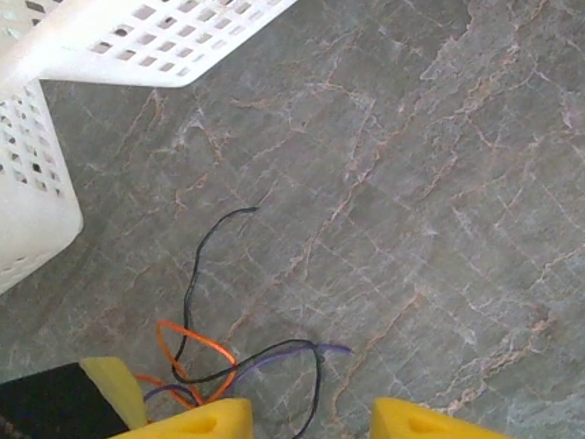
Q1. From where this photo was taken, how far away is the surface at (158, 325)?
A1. The surface at (158, 325) is at a depth of 10.2 inches.

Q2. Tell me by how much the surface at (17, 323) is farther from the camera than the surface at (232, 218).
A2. The front-to-back separation from the surface at (232, 218) back to the surface at (17, 323) is 2.3 inches.

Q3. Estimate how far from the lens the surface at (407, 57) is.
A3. The estimated depth of the surface at (407, 57) from the camera is 8.6 inches.

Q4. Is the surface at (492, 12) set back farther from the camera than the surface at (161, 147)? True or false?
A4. false

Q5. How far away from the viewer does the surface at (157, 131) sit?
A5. The distance from the camera to the surface at (157, 131) is 10.8 inches.

